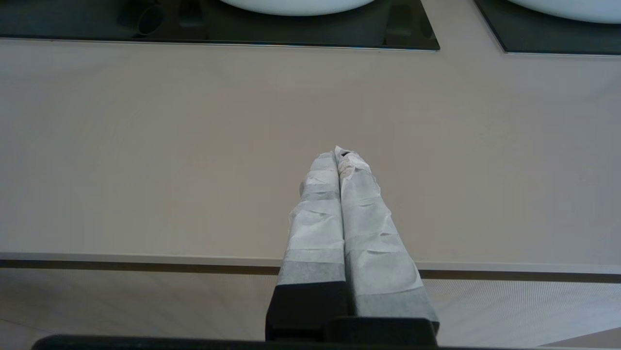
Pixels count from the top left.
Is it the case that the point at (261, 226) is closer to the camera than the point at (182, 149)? yes
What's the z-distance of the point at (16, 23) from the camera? 38 cm from the camera.
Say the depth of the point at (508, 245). Close to 22 cm.
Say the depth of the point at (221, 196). That's 24 cm.
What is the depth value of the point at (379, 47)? The camera is 35 cm from the point at (379, 47).
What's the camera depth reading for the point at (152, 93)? Close to 31 cm.
